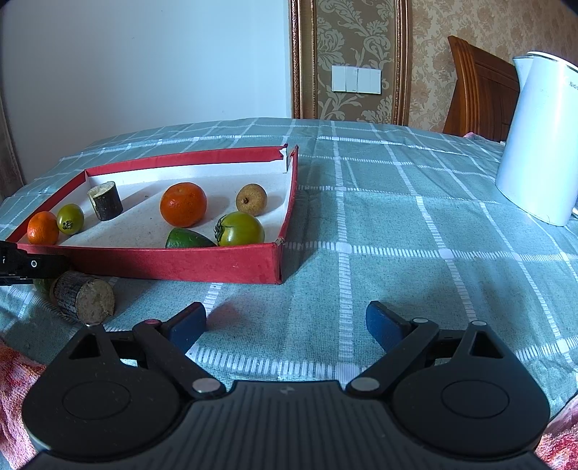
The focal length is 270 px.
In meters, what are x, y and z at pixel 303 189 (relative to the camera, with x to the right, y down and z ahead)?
(0.018, -0.057, 0.294)

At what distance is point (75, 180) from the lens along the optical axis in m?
0.300

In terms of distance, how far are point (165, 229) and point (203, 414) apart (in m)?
0.220

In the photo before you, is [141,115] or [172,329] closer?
[172,329]

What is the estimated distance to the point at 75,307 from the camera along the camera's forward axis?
0.418 feet

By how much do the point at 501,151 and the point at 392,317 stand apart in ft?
2.233

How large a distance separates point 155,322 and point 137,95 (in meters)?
0.968

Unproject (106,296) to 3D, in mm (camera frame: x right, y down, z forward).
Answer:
(-123, 38, 153)

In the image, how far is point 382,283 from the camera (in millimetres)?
178

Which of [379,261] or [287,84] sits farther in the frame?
[287,84]

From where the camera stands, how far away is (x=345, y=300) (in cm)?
16.8

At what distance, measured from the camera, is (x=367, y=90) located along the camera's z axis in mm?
765

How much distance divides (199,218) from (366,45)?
0.823 meters

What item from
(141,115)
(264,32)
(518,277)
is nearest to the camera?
(518,277)

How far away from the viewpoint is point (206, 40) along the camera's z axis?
0.676 m

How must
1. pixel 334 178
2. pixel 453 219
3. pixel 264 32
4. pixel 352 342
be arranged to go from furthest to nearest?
pixel 264 32 > pixel 334 178 > pixel 453 219 > pixel 352 342

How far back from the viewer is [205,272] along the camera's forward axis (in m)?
0.172

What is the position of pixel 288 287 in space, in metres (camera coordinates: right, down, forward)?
(0.001, 0.031, 0.179)

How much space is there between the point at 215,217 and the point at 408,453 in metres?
0.241

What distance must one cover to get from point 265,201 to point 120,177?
23.9 cm

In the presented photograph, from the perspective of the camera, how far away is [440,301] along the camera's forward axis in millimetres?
160

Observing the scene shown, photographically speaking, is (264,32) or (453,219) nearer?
(453,219)

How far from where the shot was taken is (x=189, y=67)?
723 millimetres
